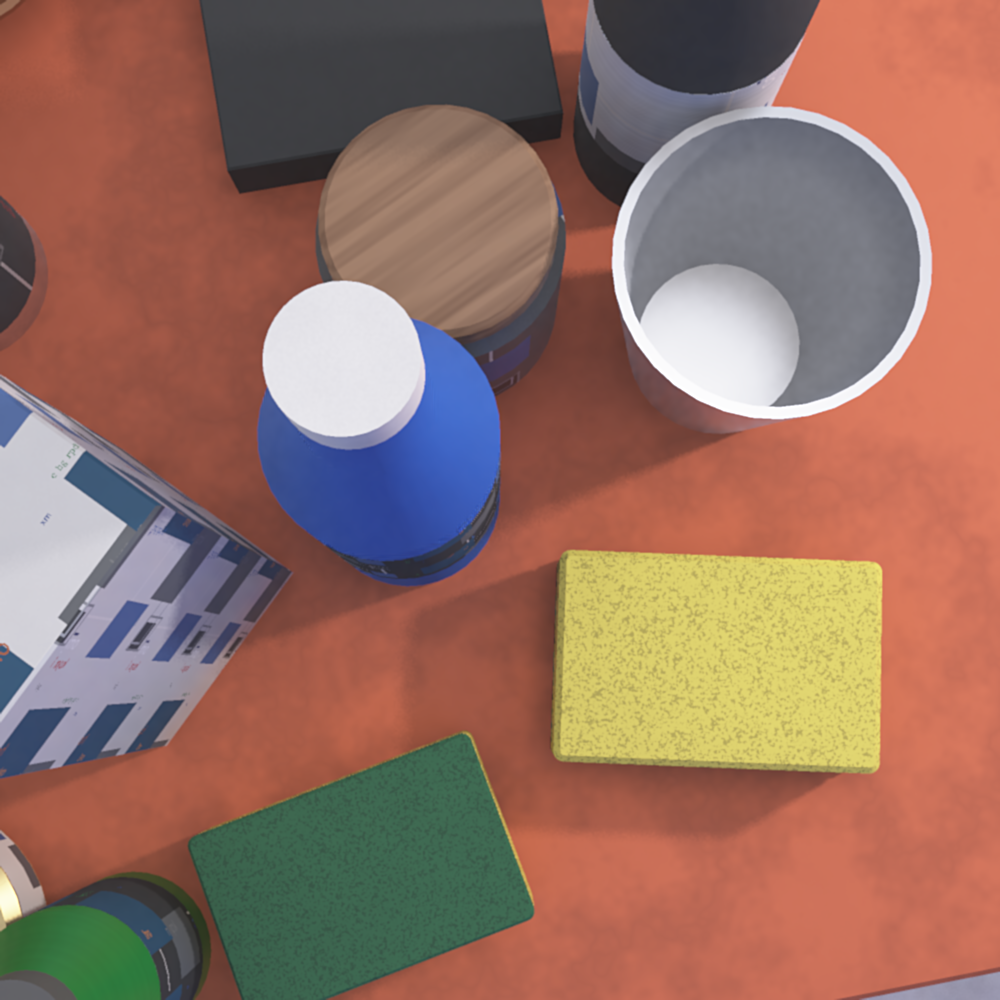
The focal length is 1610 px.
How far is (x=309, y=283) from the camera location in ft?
1.782

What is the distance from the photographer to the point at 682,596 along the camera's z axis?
1.636ft

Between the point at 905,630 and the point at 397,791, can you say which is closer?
the point at 397,791

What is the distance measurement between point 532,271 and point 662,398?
71 millimetres

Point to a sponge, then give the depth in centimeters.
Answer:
(717, 661), 49.6 centimeters

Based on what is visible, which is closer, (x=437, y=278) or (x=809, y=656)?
(x=437, y=278)

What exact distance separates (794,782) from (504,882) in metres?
0.104

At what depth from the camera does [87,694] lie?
1.227ft

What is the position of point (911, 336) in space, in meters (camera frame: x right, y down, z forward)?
(0.109, -0.043, 0.429)

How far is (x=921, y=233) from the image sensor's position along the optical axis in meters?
0.432

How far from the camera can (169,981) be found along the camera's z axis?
0.454 meters

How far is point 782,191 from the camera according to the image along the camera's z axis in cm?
47.8

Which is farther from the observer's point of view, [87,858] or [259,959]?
[87,858]

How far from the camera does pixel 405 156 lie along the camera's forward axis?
1.453ft

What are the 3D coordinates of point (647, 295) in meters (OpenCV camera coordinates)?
(0.048, -0.067, 0.529)

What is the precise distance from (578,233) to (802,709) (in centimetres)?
17.5

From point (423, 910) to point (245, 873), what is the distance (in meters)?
0.055

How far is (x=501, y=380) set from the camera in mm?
510
